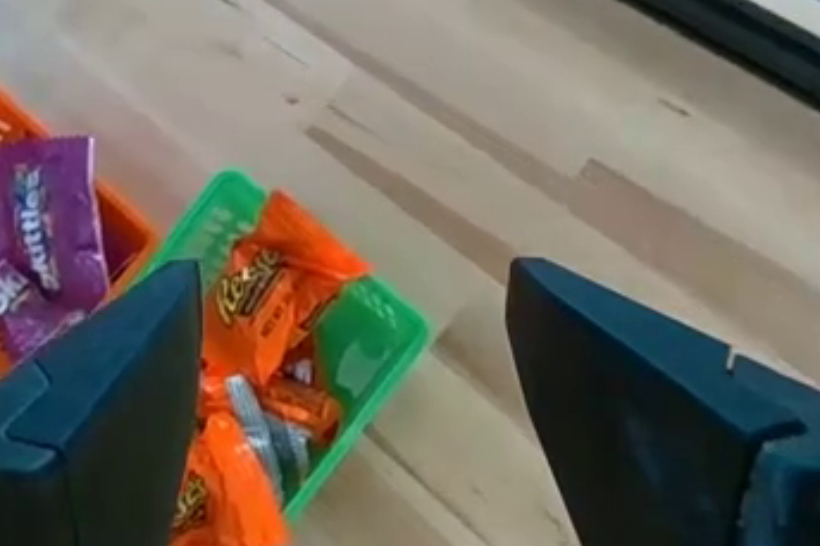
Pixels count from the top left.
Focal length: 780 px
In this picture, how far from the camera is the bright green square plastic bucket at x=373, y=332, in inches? about 13.0 in
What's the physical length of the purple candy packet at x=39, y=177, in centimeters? about 7.7 cm
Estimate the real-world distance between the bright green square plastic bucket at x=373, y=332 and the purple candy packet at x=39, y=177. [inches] about 6.7 in
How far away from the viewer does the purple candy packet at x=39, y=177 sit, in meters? about 0.363 m
